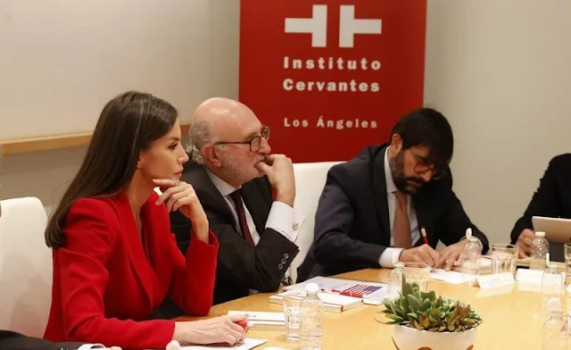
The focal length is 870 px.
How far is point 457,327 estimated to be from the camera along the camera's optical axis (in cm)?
203

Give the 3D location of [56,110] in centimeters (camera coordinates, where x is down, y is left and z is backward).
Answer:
(-32, 113, -427)

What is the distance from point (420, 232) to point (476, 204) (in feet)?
5.76

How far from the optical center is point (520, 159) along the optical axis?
17.2 ft

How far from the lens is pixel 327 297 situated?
8.87ft

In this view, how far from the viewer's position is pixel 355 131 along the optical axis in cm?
483

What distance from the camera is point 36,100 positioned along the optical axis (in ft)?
13.6

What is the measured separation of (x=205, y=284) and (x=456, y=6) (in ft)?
10.6

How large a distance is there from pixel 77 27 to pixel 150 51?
588 mm

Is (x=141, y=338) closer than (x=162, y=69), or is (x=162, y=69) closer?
(x=141, y=338)

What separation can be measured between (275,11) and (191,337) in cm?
285

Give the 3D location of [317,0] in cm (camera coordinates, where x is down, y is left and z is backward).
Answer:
(-94, -17, -468)

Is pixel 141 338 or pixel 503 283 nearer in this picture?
pixel 141 338

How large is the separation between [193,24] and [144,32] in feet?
1.52

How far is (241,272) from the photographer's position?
113 inches

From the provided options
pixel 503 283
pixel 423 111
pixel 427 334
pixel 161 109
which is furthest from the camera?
pixel 423 111

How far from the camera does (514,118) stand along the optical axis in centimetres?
520

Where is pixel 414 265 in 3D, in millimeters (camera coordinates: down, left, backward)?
(284, -404, -2717)

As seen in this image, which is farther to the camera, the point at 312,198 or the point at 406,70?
the point at 406,70

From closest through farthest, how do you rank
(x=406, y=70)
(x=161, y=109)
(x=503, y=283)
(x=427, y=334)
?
(x=427, y=334), (x=161, y=109), (x=503, y=283), (x=406, y=70)

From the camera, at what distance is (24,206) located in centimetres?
267

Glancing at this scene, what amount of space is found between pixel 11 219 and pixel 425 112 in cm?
177

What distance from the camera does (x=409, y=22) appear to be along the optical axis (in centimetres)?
470
